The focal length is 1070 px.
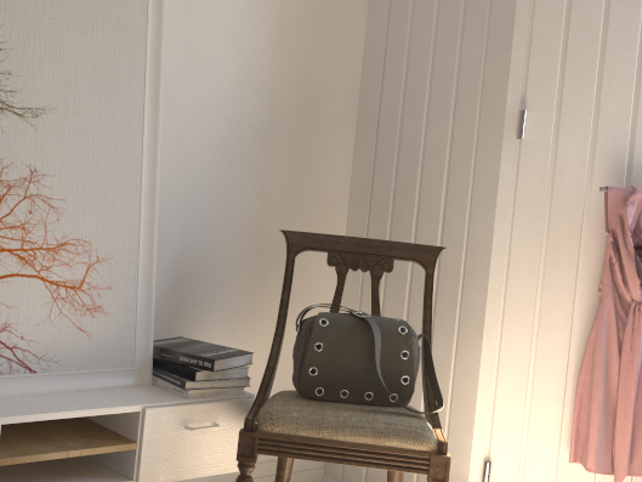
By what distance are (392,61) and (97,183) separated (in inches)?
44.7

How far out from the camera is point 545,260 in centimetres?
316

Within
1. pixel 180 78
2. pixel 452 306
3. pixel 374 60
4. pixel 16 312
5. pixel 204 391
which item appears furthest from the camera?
pixel 374 60

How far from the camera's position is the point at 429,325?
3.06m

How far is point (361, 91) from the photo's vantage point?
357 centimetres

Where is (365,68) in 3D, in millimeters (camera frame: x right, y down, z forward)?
(150, -576, 3553)

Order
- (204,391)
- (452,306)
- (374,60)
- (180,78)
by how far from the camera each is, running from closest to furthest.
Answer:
(204,391) → (180,78) → (452,306) → (374,60)

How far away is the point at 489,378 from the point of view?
3.19 meters

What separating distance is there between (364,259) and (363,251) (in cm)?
2

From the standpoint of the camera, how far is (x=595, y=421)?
10.1 ft

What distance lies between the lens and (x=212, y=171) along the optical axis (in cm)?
319

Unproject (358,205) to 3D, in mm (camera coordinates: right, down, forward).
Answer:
(124, -118, 3564)

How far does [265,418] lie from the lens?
2.69 metres

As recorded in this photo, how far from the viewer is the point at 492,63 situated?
10.4 feet

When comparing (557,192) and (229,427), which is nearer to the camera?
(229,427)

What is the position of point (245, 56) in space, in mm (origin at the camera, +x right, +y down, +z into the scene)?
(-229, -561, 3220)

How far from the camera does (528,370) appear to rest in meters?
3.19

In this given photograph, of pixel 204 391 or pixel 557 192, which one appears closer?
pixel 204 391

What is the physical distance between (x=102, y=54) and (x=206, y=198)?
0.58m

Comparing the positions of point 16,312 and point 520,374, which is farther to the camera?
point 520,374

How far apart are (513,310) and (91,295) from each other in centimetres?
122

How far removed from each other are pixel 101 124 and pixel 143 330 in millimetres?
574

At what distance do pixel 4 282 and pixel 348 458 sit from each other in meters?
0.95
